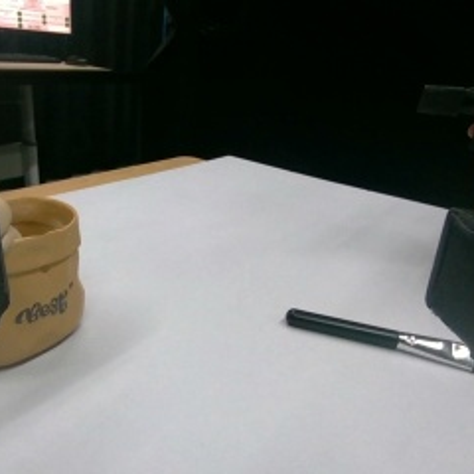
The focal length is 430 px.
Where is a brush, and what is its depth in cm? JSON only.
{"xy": [380, 334], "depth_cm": 28.6}
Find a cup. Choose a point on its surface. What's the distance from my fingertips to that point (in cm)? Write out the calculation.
Where the fingertips would meet: at (225, 244), depth ~ 11.2 cm
Cup: at (28, 283), depth ~ 22.9 cm
Ahead = object depth - fingertip depth = 22.9 - 11.2 = 11.7 cm
Right of the fingertips ~ -9.5 cm
Down from the fingertips ~ 2.3 cm
Straight-line distance = sqrt(ahead**2 + right**2 + down**2) = sqrt(11.7**2 + (-9.5)**2 + 2.3**2) = 15.2 cm
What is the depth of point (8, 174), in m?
1.903
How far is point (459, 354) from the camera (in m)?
0.273
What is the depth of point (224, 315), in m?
0.309
